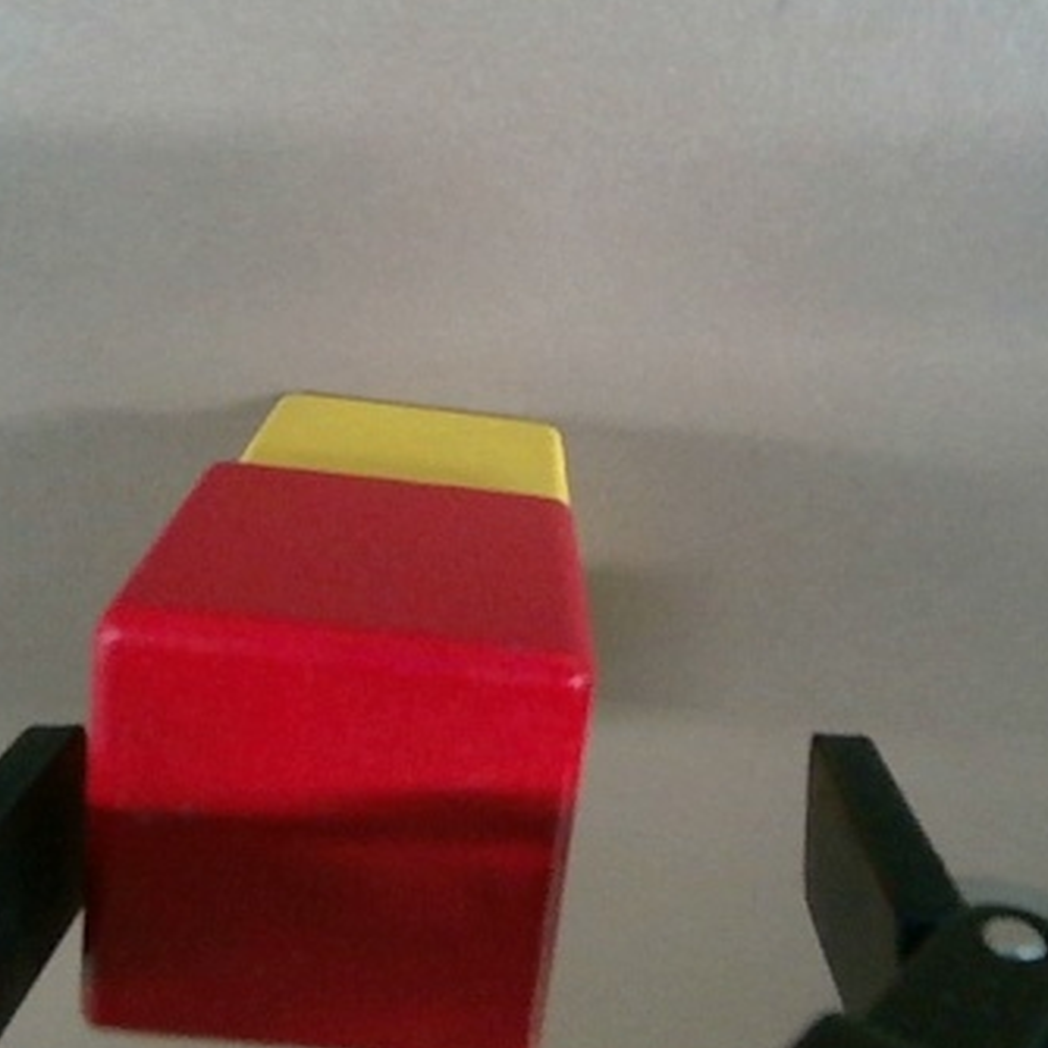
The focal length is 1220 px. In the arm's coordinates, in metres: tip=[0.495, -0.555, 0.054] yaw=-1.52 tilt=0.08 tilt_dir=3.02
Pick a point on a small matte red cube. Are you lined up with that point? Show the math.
Small matte red cube: at (343, 795)
Where the gripper would land: (451, 808)
Offset right in the picture ≈ -0.009 m
Offset up in the picture ≈ 0.019 m
Picture right, in the arm's axes = (cos(yaw), sin(yaw)) = (cos(-1.52), sin(-1.52)) = (0.051, -0.999)
Picture up, in the arm's axes = (-sin(yaw), cos(yaw)) = (0.999, 0.051)
Move = offset right × picture right + offset up × picture up = -0.009 × (0.051, -0.999) + 0.019 × (0.999, 0.051) = (0.019, 0.010) m
Target = tip + move = (0.495, -0.555) + (0.019, 0.010) = (0.514, -0.545) m
Length of the move = √(0.019² + 0.010²) = 0.021 m
Lined up (within 0.02 m)? 0.021 ≥ 0.02, so no
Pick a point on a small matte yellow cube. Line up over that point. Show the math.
Small matte yellow cube: at (412, 443)
Where the gripper would land: (451, 808)
Offset right in the picture ≈ -0.008 m
Offset up in the picture ≈ 0.041 m
Picture right, in the arm's axes = (cos(yaw), sin(yaw)) = (cos(-1.52), sin(-1.52)) = (0.051, -0.999)
Picture up, in the arm's axes = (-sin(yaw), cos(yaw)) = (0.999, 0.051)
Move = offset right × picture right + offset up × picture up = -0.008 × (0.051, -0.999) + 0.041 × (0.999, 0.051) = (0.041, 0.010) m
Target = tip + move = (0.495, -0.555) + (0.041, 0.010) = (0.536, -0.545) m
Length of the move = √(0.041² + 0.010²) = 0.042 m
Already lined up (within 0.02 m)? 0.042 ≥ 0.02, so no
